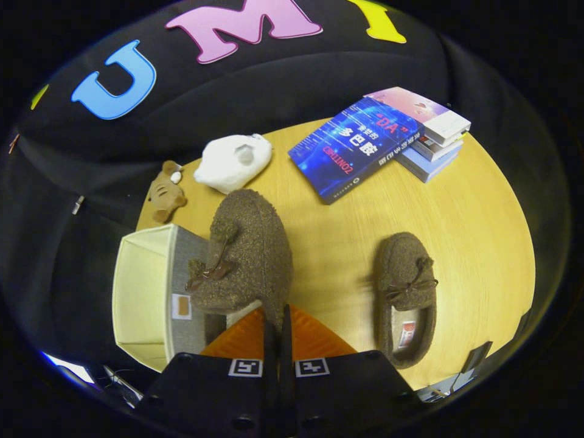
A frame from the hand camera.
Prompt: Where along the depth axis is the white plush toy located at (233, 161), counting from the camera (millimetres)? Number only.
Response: 405

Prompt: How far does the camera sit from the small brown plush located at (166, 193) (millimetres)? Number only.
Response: 519

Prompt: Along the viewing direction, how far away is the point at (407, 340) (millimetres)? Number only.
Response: 203

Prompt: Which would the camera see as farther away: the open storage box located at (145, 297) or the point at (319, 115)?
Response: point at (319, 115)

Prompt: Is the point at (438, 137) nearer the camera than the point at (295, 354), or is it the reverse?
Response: point at (295, 354)

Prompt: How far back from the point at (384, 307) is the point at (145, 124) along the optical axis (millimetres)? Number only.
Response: 253

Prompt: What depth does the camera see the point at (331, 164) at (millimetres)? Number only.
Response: 376

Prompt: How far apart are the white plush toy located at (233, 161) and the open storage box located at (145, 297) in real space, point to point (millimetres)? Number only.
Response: 395

